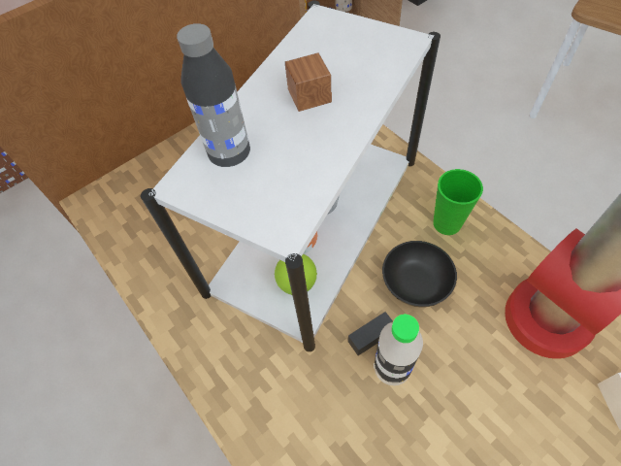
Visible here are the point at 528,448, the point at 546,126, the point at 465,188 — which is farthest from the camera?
the point at 546,126

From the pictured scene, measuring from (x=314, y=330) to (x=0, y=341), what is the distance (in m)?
1.325

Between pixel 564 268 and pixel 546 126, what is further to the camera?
pixel 546 126

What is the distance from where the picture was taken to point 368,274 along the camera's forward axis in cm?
74.1

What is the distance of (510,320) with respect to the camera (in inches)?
26.23

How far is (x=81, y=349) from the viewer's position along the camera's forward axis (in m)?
1.477

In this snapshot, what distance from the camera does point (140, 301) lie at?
739mm

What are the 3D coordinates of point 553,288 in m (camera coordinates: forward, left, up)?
(0.561, -0.295, -0.068)

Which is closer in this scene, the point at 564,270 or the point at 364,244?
the point at 564,270

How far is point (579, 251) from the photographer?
20.57 inches

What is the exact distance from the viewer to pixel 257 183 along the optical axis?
1.690 feet

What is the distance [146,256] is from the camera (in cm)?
78.2

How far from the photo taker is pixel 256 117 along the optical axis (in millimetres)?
569

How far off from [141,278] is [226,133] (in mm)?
378

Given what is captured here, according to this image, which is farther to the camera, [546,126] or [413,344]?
[546,126]

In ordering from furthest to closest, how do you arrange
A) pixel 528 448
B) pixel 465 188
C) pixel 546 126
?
pixel 546 126 > pixel 465 188 > pixel 528 448

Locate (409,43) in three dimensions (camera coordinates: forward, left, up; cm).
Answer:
(62.8, -13.5, 25.7)

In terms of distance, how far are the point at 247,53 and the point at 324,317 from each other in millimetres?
550

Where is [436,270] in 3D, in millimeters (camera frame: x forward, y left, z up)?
(730, -198, -59)

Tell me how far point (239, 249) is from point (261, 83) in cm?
28.1

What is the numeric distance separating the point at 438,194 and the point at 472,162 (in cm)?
118.4

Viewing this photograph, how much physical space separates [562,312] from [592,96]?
5.685 feet

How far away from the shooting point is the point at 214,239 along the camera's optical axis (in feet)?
2.601
